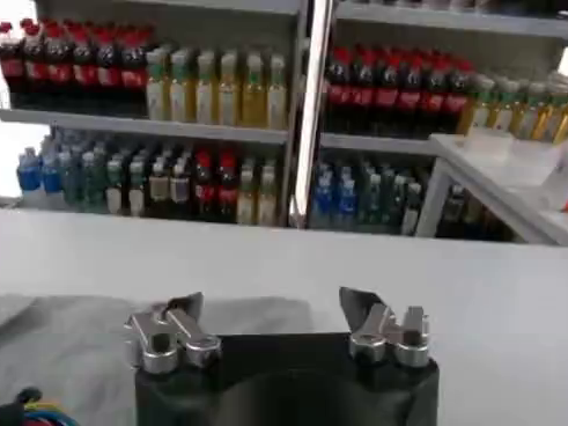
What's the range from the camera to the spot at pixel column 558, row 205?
The camera is 648 millimeters from the spot at pixel column 558, row 205.

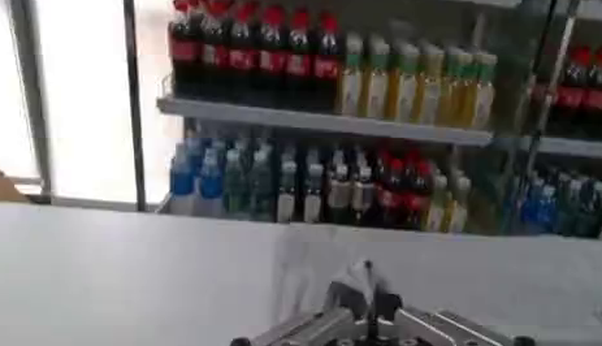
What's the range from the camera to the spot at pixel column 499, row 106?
The camera is 1127 millimeters from the spot at pixel column 499, row 106.

